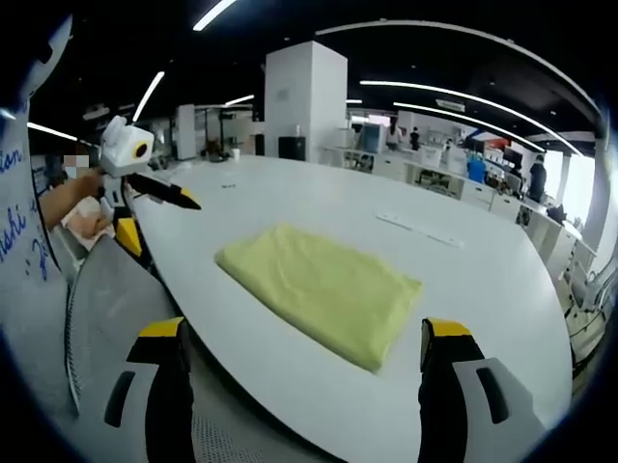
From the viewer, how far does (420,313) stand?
28.6 cm

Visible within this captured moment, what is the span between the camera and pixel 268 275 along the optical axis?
369 mm

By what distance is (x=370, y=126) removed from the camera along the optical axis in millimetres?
2250

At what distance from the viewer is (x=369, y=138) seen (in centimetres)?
231.7

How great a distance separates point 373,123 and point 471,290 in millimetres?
2446

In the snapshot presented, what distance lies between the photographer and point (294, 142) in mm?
2714

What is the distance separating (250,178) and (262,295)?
0.808m

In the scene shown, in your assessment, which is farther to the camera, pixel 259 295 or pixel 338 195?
pixel 338 195

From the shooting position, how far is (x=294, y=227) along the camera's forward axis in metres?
0.549

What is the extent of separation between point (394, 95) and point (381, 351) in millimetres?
7100

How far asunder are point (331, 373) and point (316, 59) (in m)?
3.446

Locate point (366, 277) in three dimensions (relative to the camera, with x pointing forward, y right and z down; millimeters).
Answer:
(368, 117, 85)

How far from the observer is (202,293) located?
0.319 m

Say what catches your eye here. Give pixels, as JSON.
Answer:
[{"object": "grey mesh chair", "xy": [106, 309]}]

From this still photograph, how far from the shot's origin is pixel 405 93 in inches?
178.79

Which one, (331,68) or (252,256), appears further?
(331,68)

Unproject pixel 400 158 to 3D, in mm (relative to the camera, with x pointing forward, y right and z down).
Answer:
(2170, 1157, -896)

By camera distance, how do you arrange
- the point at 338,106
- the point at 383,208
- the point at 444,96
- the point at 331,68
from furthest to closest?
the point at 444,96 > the point at 338,106 > the point at 331,68 > the point at 383,208
